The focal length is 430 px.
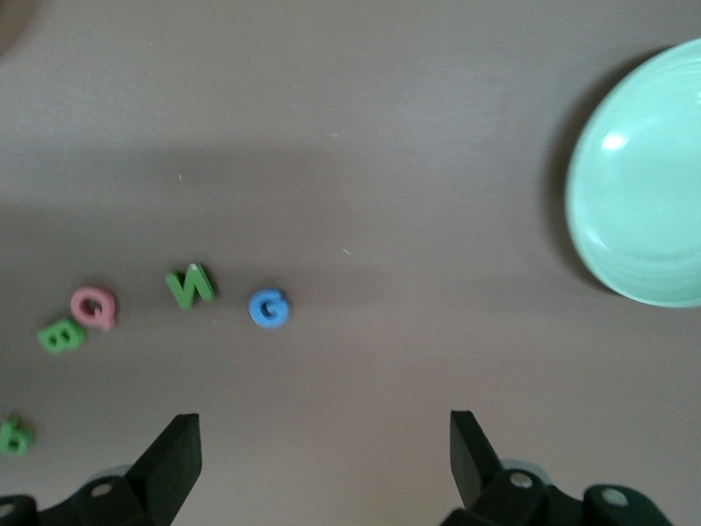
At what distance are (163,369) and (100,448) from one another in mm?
108

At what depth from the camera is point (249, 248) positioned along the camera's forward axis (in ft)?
1.130

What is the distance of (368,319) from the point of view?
1.194 feet

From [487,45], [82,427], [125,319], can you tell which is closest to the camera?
[487,45]

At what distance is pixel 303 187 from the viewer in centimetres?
33.2

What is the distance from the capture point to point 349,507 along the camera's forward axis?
419mm

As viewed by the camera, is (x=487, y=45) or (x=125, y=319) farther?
(x=125, y=319)

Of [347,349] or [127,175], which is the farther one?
[347,349]

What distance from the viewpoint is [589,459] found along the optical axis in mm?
409

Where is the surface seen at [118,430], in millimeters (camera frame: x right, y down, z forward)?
(-217, 153, 389)

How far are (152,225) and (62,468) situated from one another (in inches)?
10.27

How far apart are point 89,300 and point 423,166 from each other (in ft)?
0.972

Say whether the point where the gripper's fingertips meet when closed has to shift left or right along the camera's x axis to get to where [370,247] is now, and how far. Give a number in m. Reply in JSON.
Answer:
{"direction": "right", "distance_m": 0.025}

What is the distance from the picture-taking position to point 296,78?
12.23 inches

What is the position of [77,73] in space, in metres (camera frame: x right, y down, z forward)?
(-0.201, -0.139, 0.306)

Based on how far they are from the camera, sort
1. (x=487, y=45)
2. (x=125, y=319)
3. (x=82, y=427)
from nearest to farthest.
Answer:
(x=487, y=45)
(x=125, y=319)
(x=82, y=427)

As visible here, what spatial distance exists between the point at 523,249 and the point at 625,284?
3.40 inches

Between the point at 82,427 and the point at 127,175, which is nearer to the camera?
the point at 127,175

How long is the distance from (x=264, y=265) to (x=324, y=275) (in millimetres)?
50

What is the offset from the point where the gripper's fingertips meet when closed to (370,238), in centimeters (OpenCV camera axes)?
(2.5, -8.1, 18.1)

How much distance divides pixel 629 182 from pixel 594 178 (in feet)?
0.105

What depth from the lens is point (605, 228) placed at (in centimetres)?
33.7

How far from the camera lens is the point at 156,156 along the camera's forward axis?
32.3 cm

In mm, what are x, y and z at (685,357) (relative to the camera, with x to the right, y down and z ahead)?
(302, 85, 381)

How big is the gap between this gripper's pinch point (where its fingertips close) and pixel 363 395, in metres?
0.229

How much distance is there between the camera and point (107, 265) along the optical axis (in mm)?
345

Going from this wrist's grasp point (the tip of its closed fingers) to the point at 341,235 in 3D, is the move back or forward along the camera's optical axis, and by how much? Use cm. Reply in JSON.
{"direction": "forward", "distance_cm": 18.0}
